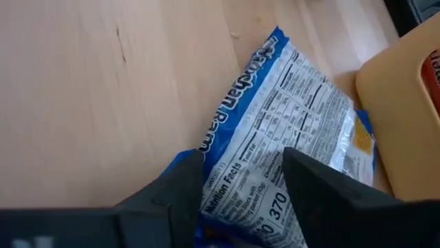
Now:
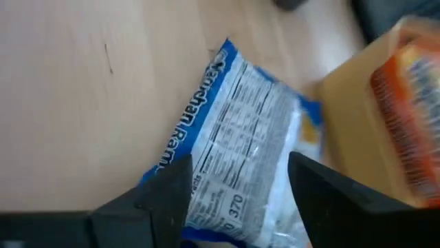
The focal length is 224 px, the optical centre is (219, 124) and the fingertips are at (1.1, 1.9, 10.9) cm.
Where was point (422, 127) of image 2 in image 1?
out of view
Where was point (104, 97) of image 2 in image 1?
[117, 87]
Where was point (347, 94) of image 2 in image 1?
[390, 85]
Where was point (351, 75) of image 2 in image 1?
[395, 63]
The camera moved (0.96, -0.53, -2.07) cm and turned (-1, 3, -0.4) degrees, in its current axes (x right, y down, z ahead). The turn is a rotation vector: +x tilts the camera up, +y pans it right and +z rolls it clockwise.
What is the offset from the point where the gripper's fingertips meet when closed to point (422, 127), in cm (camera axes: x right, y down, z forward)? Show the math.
In image 1: out of view, so can't triangulate
Estimated depth ≈ 16.8 cm
Right of the camera ≈ 15.5 cm
Down from the camera ≈ 0.2 cm
Offset = (right, down, depth) - fingertips = (15.5, 0.2, 16.8) - (1.1, 1.9, 10.9) = (14.4, -1.7, 5.9) cm
Would closing now pinch that exact spot? no
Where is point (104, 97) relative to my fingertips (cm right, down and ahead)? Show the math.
In image 1: (117, 87)
Lens distortion: small
With the camera's turn undone = (117, 87) rotated by (1, -3, 0.4) degrees = (102, 81)
Disparity in y = 81 - 97 = -16 px
Pixels from centre = 81 - 124 = -43 px
Depth = (focal length * move down - pixels from centre * move ahead) / disparity = (224 * (-0.53) - (-43) * (-2.07)) / (-16) = (-118.72 - 89.01) / (-16) = -207.73 / (-16) = 13.0 cm
Right of the camera = (x - centre x) * depth / focal length = (104 - 219) * 13.0 / 224 = -6.7 cm
Down from the camera = (y - centre y) * depth / focal length = (97 - 124) * 13.0 / 224 = -1.6 cm
Offset = (right, down, depth) - fingertips = (-6.7, -1.6, 13.0) - (1.1, 1.9, 10.9) = (-7.8, -3.5, 2.1) cm
Would closing now pinch that exact spot? no
